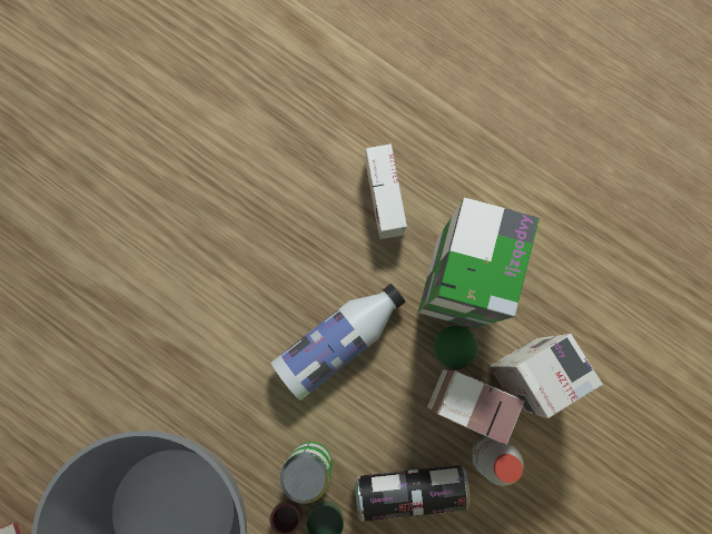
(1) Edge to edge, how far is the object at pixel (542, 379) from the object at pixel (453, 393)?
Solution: 0.007 m.
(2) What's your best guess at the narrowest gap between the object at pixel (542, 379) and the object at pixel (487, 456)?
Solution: 0.042 m.
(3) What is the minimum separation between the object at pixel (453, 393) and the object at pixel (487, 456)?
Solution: 0.004 m.
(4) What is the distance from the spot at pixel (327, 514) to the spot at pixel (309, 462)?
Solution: 0.150 m.
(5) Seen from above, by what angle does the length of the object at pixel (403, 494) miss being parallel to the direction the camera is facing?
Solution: 84°.
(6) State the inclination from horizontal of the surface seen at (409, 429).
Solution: 0°.
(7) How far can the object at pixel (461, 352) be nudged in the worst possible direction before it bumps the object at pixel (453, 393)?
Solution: 0.004 m.
